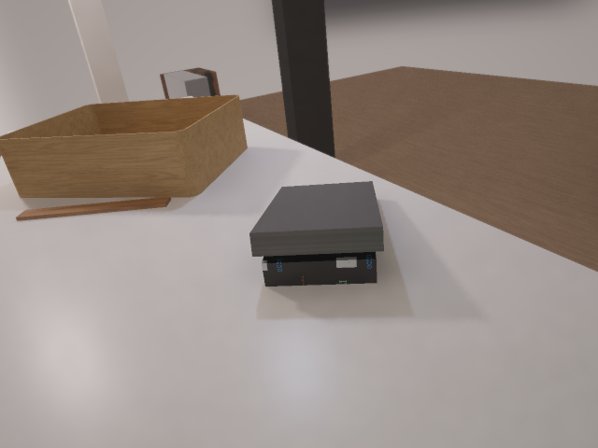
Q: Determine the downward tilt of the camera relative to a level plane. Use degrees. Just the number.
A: 27
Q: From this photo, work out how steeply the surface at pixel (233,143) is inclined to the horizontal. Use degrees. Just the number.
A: 90
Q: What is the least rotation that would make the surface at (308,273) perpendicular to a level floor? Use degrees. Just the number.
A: 0
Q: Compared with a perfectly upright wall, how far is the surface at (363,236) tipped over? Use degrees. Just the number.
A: 10
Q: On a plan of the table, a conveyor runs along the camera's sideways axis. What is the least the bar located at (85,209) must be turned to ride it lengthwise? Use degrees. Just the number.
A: 1
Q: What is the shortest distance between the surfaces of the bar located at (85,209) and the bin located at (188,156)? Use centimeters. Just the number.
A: 0.8
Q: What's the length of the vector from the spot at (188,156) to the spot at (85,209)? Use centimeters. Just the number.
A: 18.9
